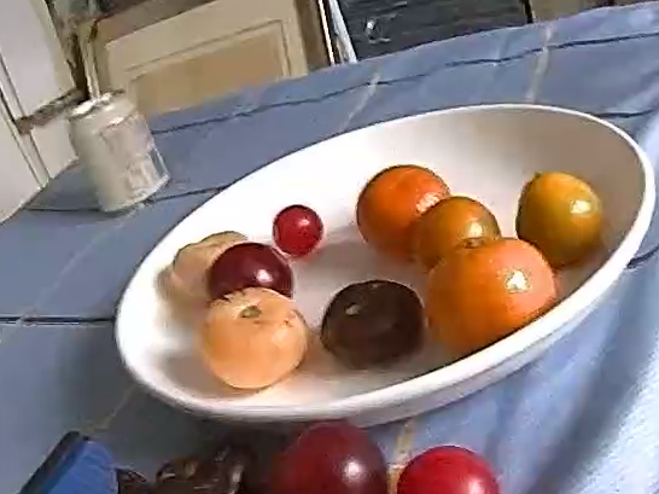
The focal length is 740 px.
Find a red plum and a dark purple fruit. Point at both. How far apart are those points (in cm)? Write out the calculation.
Red plum: at (331, 480), depth ≈ 21.9 cm
Dark purple fruit: at (373, 323), depth ≈ 29.2 cm
Offset across the image ≈ 4.2 cm
Depth offset = 29.2 - 21.9 = 7.3 cm
Total distance = √(offset across the image² + depth offset²) = √(4.2² + 7.3²) = 8.4 cm
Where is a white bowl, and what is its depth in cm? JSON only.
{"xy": [589, 146], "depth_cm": 37.3}
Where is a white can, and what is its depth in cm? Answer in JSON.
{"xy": [115, 152], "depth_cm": 56.7}
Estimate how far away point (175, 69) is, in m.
1.582
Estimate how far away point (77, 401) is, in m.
0.356
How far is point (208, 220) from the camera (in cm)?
42.3
